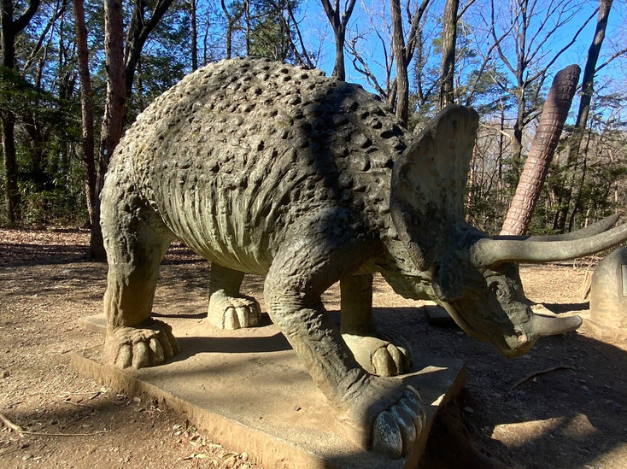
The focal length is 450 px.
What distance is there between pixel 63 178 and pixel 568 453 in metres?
13.3

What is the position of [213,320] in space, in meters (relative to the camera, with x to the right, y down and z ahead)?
(-0.76, 0.66, 3.44)

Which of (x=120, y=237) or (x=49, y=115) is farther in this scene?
(x=49, y=115)

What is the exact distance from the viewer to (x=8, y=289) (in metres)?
5.14

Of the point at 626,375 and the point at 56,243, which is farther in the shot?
the point at 56,243

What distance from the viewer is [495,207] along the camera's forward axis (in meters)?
12.8

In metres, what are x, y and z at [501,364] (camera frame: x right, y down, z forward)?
(1.53, 1.06, 3.62)

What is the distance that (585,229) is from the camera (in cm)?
162

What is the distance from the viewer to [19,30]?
12.4 metres

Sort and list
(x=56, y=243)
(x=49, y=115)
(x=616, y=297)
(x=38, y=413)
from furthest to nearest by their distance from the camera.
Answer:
(x=49, y=115) > (x=56, y=243) > (x=616, y=297) > (x=38, y=413)

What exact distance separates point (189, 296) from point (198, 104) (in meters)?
3.47

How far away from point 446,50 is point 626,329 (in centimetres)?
549

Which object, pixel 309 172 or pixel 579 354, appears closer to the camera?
pixel 309 172

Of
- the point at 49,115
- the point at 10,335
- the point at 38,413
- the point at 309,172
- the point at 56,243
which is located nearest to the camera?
the point at 309,172

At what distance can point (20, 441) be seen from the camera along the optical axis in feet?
7.22

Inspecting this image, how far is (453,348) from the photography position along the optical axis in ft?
13.3

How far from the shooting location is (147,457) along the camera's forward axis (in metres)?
2.09

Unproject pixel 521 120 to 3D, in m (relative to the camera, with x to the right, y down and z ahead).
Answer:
(7.49, -4.09, 15.91)

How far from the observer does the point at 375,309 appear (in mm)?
5175

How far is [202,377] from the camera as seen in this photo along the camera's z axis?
98.7 inches

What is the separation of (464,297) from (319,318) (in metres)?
0.61

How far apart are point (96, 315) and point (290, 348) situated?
193 cm

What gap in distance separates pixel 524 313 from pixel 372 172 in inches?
32.8
